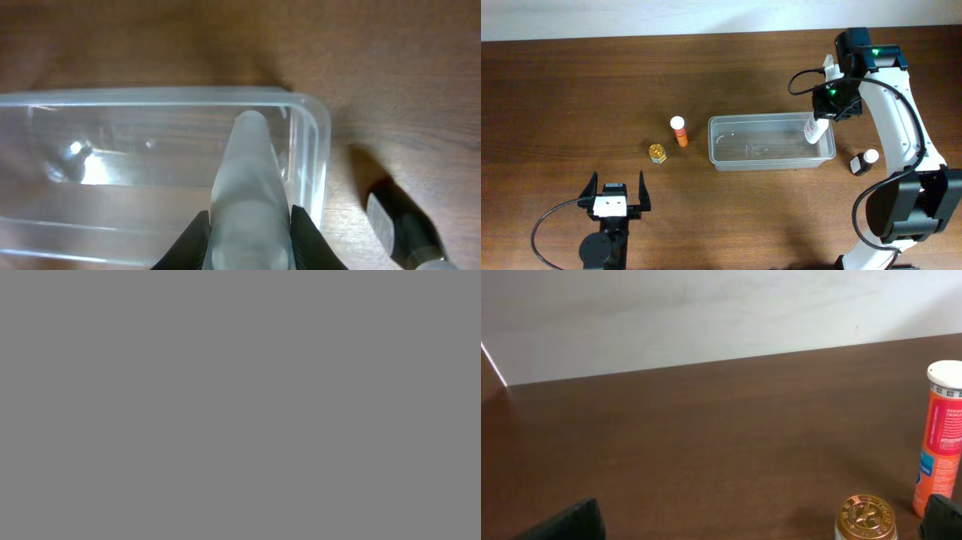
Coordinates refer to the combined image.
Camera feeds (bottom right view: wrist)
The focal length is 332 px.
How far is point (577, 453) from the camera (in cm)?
43.3
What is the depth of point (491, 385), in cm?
65.5
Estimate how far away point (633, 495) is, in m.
0.35
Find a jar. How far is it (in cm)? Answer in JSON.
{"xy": [867, 534], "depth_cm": 21.6}
